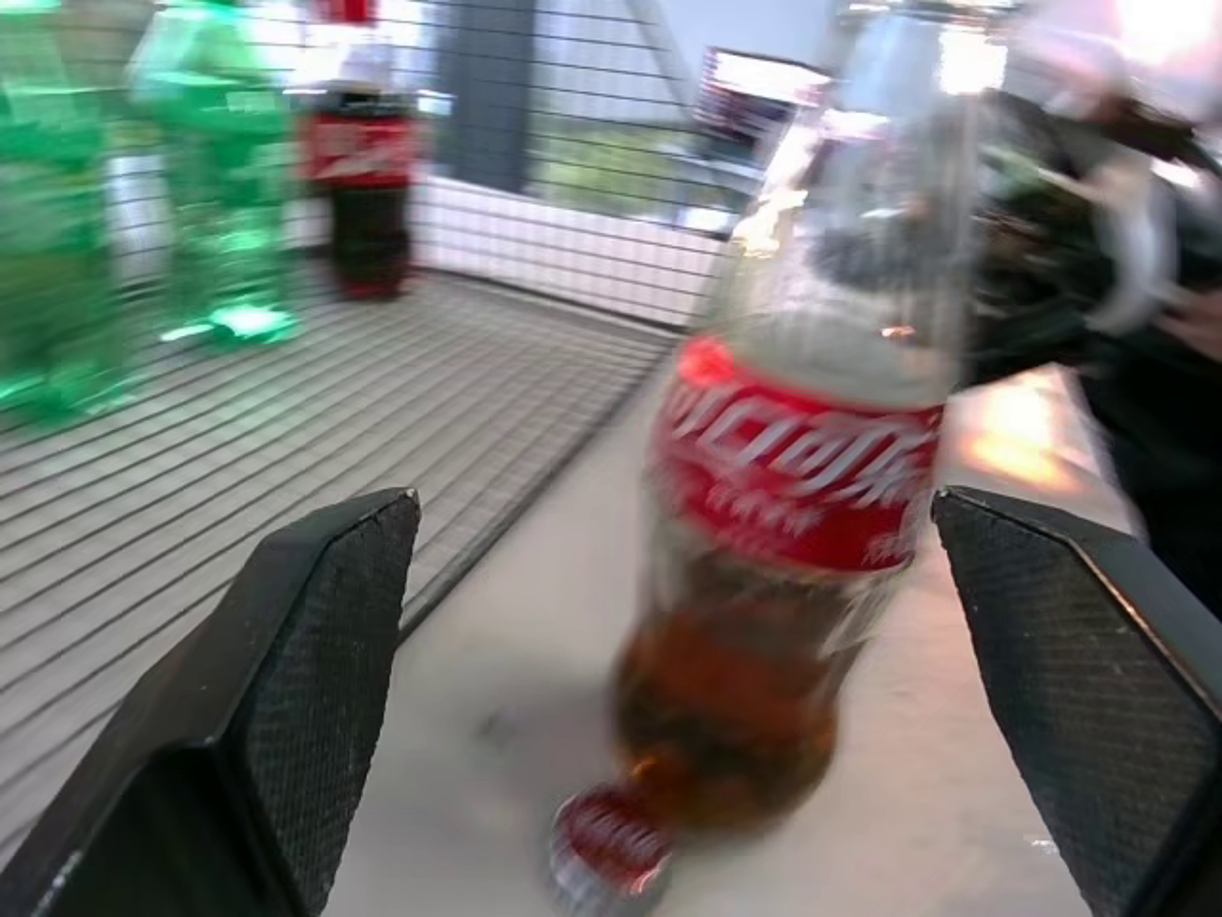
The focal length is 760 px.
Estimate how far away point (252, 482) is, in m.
0.262
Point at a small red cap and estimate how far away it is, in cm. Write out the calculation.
Position in the image: (608, 841)
Edges: (550, 850), (671, 850)
Apparent span = 671 − 550 = 121 px
True span ≈ 2.6 cm
Depth = focal length × true span / apparent span = 760 × 2.6 / 121 = 16.3 cm
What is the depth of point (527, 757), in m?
0.180
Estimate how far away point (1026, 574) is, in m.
0.081
